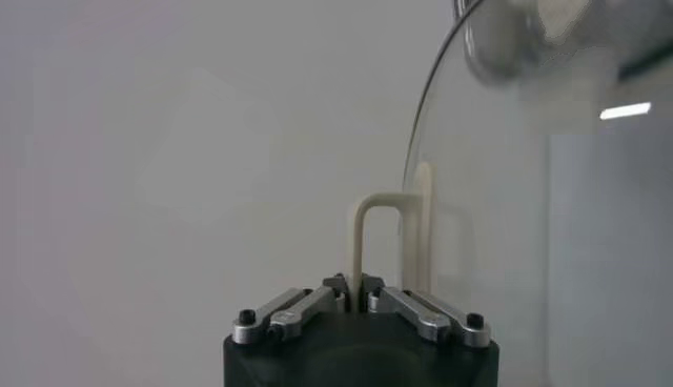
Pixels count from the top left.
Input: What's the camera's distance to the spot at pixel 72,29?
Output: Approx. 0.562 m
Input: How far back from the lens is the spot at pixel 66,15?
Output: Approx. 0.562 m
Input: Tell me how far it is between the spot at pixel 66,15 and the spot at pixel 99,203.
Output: Approx. 0.312 m
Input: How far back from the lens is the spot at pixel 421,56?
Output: Approx. 0.555 m
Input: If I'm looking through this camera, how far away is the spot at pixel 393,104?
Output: Approx. 0.561 m
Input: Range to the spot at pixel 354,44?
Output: Approx. 0.556 m
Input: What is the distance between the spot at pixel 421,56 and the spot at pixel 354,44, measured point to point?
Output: Approx. 0.108 m
